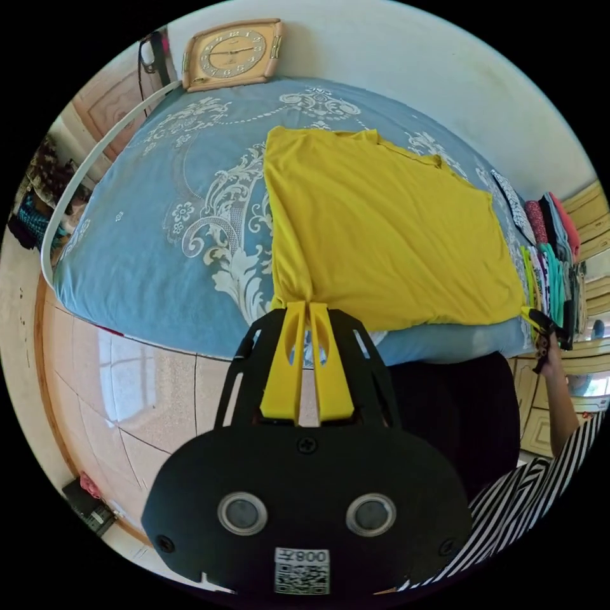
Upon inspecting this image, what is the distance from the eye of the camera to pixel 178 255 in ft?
0.66

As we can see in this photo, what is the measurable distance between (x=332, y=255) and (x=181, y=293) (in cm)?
20.3

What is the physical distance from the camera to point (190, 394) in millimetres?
642

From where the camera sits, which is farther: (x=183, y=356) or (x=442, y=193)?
(x=183, y=356)

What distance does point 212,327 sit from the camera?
0.20m

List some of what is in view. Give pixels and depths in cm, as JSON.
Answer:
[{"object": "shirt", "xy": [381, 222], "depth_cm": 24.2}, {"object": "bed", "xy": [159, 254], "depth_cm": 19.7}]

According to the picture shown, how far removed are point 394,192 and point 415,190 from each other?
65 millimetres

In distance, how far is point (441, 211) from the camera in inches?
10.89

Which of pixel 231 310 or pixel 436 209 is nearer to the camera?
pixel 231 310

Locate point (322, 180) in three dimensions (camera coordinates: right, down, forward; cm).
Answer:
(2.4, -20.0, 23.4)

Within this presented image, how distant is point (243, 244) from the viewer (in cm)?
21.7

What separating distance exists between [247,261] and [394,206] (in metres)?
0.26

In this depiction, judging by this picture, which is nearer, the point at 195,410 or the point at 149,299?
the point at 149,299

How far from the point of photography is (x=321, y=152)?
245 millimetres

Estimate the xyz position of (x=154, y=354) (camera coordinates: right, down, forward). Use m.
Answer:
(-0.723, 0.213, 0.642)

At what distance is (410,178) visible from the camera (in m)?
0.28

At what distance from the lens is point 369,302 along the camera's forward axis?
0.720ft

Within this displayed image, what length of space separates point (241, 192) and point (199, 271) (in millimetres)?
137
